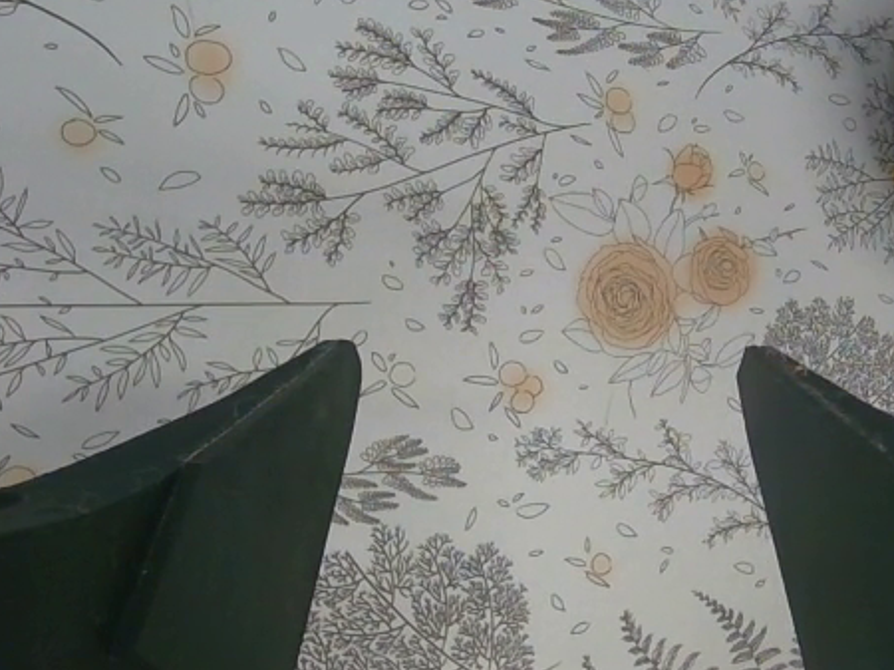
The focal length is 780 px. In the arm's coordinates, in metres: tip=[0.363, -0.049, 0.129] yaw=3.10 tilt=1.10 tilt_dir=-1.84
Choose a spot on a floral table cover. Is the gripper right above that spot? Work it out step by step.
Floral table cover: pixel (493, 82)
Where the gripper would land: (413, 378)
Offset right in the image ≈ 0.023 m
Offset up in the image ≈ 0.102 m
Image right, in the arm's axes = (cos(yaw), sin(yaw)) = (cos(3.10), sin(3.10)) = (-0.999, 0.042)
Image up, in the arm's axes = (-sin(yaw), cos(yaw)) = (-0.042, -0.999)
Move = offset right * image right + offset up * image up = 0.023 * (-0.999, 0.042) + 0.102 * (-0.042, -0.999) = (-0.027, -0.101) m
New position = tip + move = (0.363, -0.049) + (-0.027, -0.101) = (0.336, -0.150) m
Length of the move = sqrt((-0.027)^2 + (-0.101)^2) = 0.105 m
Lined up (within 0.02 m)? 0.105 >= 0.02, so no
